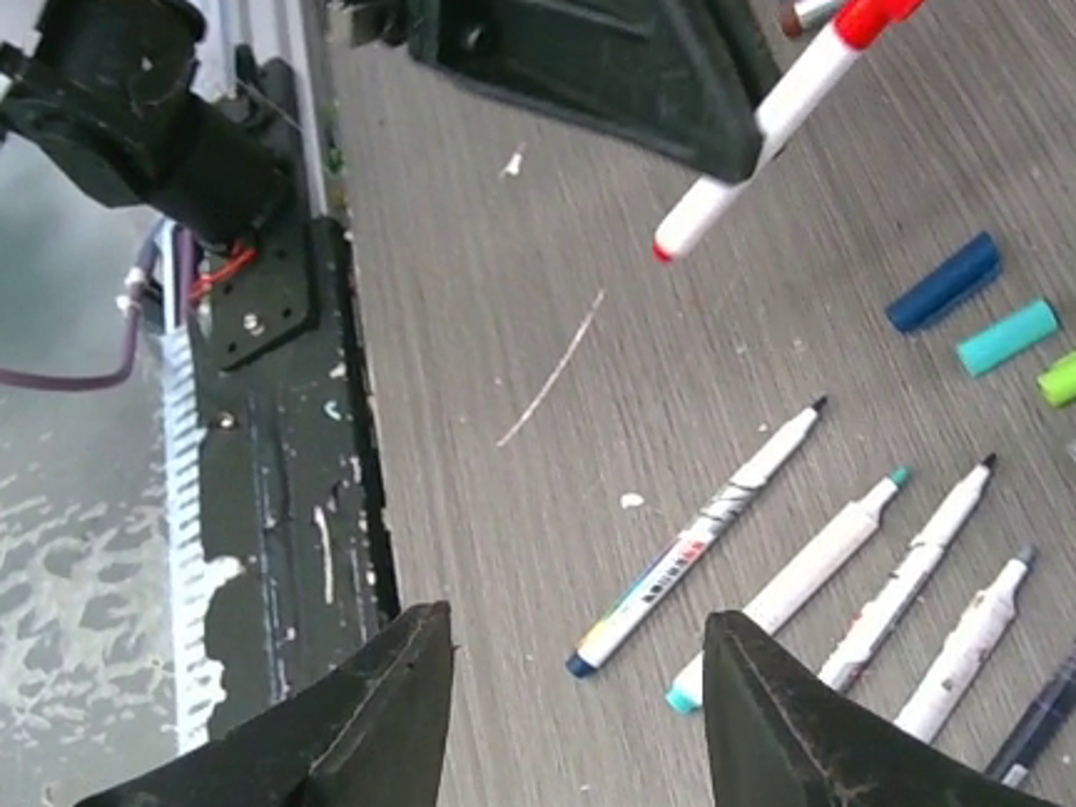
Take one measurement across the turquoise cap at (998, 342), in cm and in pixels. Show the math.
True span ≈ 3.1 cm
Endpoints: (964, 362), (1053, 311)
Apparent span = √((1053 − 964)² + (362 − 311)²) = 103 px
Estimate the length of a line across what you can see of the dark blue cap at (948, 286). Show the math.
True span ≈ 4.0 cm
Endpoints: (897, 327), (997, 248)
Apparent span = √((997 − 897)² + (327 − 248)²) = 127 px
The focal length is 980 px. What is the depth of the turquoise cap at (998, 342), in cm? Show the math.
Depth = focal length × true span ÷ apparent span = 980 × 3.1 ÷ 103 = 29.5 cm
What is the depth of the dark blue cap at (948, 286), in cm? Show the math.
Depth = focal length × true span ÷ apparent span = 980 × 4.0 ÷ 127 = 30.9 cm
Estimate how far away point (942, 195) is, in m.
0.35
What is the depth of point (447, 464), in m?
0.43
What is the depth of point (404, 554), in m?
0.43
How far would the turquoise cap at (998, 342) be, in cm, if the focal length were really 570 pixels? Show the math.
Depth = focal length × true span ÷ apparent span = 570 × 3.1 ÷ 103 = 17.2 cm
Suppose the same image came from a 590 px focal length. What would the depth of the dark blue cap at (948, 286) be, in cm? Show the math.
Depth = focal length × true span ÷ apparent span = 590 × 4.0 ÷ 127 = 18.6 cm
